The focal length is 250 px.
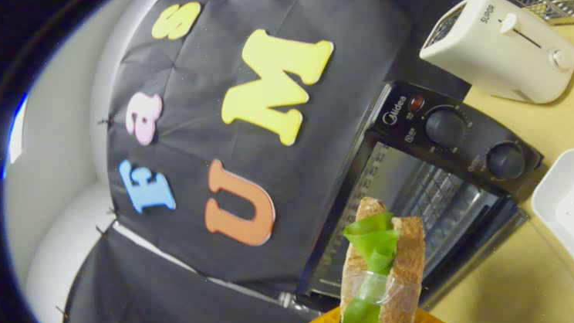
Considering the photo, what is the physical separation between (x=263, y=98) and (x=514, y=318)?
2.520 feet

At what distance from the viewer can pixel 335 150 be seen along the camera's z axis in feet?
2.230

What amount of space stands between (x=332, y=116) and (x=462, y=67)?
0.411 metres

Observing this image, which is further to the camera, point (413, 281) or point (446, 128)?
point (446, 128)

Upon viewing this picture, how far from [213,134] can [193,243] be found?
1.559 feet

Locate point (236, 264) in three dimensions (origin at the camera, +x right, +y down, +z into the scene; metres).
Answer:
(-0.213, 0.420, 0.854)

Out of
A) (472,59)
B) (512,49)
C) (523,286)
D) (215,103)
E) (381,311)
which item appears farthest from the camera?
(215,103)

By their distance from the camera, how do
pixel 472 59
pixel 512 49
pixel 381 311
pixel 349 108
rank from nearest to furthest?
pixel 381 311
pixel 512 49
pixel 472 59
pixel 349 108

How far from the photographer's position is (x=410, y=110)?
19.0cm

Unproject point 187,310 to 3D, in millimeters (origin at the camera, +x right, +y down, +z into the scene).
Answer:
(-521, 701, 883)

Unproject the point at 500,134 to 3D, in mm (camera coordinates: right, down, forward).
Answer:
(198, -43, 173)

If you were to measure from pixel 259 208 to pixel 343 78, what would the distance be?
1.709 ft

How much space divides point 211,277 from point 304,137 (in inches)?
28.29

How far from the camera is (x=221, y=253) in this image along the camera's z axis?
0.866 metres

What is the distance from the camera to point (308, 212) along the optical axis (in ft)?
2.477

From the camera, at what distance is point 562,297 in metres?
0.065

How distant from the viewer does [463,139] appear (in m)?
0.182

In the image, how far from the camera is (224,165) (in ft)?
2.703

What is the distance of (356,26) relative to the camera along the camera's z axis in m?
0.562

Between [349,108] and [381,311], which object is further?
[349,108]

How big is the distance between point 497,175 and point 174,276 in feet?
3.715

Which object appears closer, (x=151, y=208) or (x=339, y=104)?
(x=339, y=104)

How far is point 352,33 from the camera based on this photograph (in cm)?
57.4
